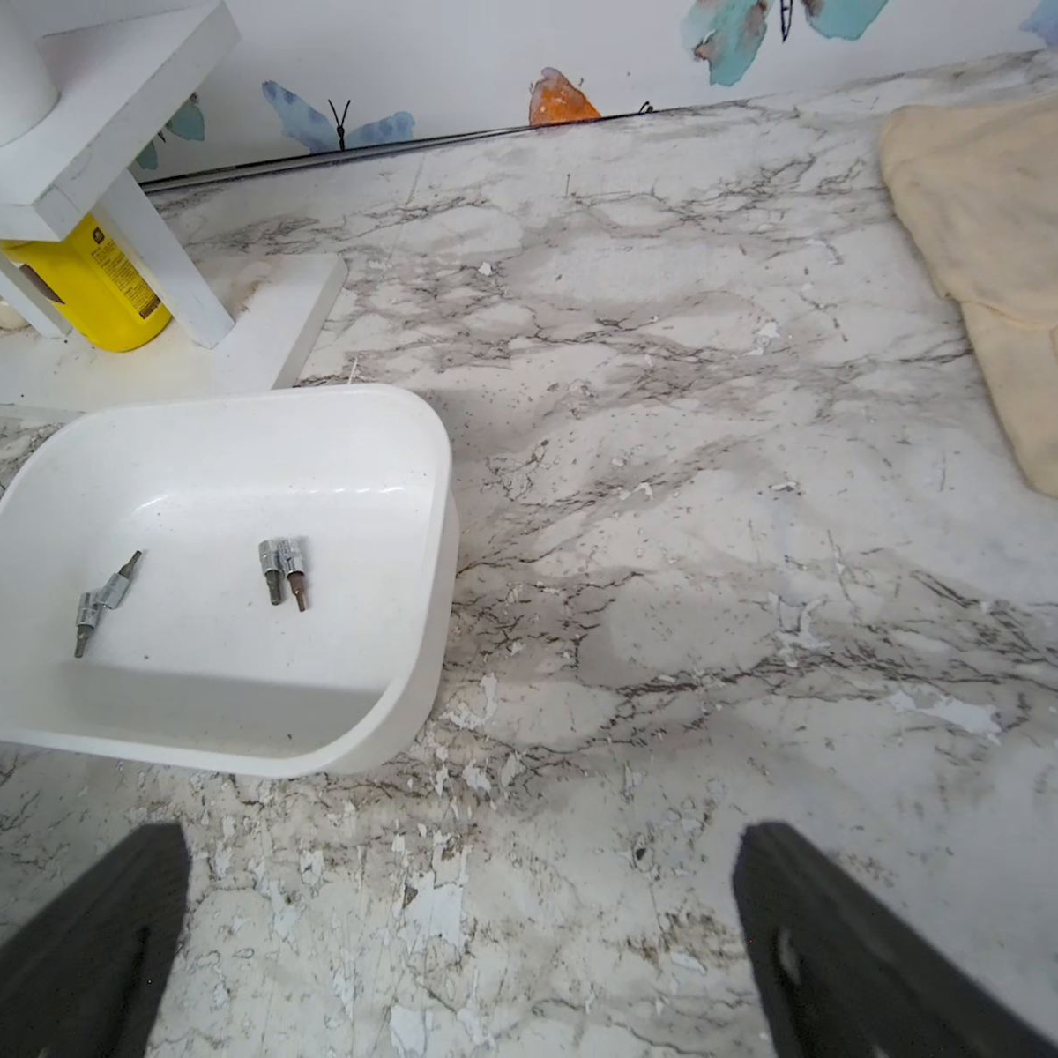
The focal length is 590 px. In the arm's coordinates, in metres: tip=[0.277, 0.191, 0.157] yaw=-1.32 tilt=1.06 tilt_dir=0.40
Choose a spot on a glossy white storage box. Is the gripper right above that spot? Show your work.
Glossy white storage box: at (221, 681)
Going straight down, the gripper lands at: (554, 906)
Error right in the image ≈ -0.156 m
Error up in the image ≈ 0.091 m
Image right, in the arm's axes = (cos(yaw), sin(yaw)) = (cos(-1.32), sin(-1.32)) = (0.248, -0.969)
Image up, in the arm's axes = (-sin(yaw), cos(yaw)) = (0.969, 0.248)
Move = error right × image right + error up × image up = -0.156 × (0.248, -0.969) + 0.091 × (0.969, 0.248) = (0.049, 0.174) m
New position = tip + move = (0.277, 0.191) + (0.049, 0.174) = (0.326, 0.365) m
Length of the move = √(0.049² + 0.174²) = 0.181 m
Lined up (within 0.02 m)? 0.181 ≥ 0.02, so no
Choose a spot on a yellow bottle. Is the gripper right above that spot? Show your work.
Yellow bottle: at (80, 270)
Going straight down, the gripper lands at: (554, 906)
Error right in the image ≈ -0.251 m
Error up in the image ≈ 0.311 m
Image right, in the arm's axes = (cos(yaw), sin(yaw)) = (cos(-1.32), sin(-1.32)) = (0.248, -0.969)
Image up, in the arm's axes = (-sin(yaw), cos(yaw)) = (0.969, 0.248)
Move = error right × image right + error up × image up = -0.251 × (0.248, -0.969) + 0.311 × (0.969, 0.248) = (0.239, 0.320) m
New position = tip + move = (0.277, 0.191) + (0.239, 0.320) = (0.516, 0.511) m
Length of the move = √(0.239² + 0.320²) = 0.399 m
Lined up (within 0.02 m)? 0.399 ≥ 0.02, so no
